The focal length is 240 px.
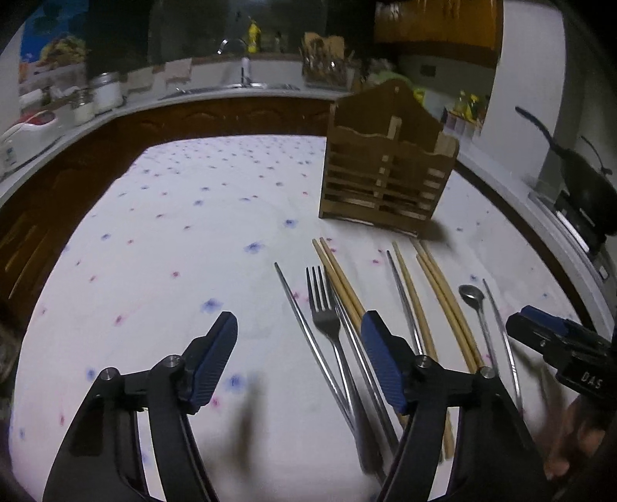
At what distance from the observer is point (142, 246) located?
227 millimetres

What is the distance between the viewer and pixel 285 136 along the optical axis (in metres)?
0.529

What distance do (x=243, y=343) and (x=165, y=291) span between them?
89mm

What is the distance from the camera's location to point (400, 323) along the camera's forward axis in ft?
0.616

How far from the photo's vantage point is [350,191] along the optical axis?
0.262 m

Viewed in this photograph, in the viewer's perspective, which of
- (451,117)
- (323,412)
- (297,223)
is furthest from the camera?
(451,117)

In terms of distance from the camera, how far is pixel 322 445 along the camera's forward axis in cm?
11.6

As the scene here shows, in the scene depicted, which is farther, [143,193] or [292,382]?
[143,193]

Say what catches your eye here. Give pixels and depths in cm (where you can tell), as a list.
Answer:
- long-handled spoon (471, 295): 21.0 cm
- fork (325, 320): 18.8 cm
- white tablecloth (173, 216): 27.1 cm
- sink tap (245, 69): 117.6 cm
- slatted wooden utensil holder (385, 170): 23.3 cm
- black pan (586, 185)

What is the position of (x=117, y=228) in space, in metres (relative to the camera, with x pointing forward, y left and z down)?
(0.244, 0.234, -0.033)

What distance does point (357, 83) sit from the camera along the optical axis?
129.8cm

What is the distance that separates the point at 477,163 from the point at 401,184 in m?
0.452

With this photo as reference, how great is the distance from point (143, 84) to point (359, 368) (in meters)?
2.029

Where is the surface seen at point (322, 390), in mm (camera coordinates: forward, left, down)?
(145, -18, 95)

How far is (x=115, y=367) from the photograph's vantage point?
131 millimetres

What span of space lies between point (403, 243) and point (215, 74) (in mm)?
1728

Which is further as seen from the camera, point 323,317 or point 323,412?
point 323,317

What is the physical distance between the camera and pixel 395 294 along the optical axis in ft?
0.695
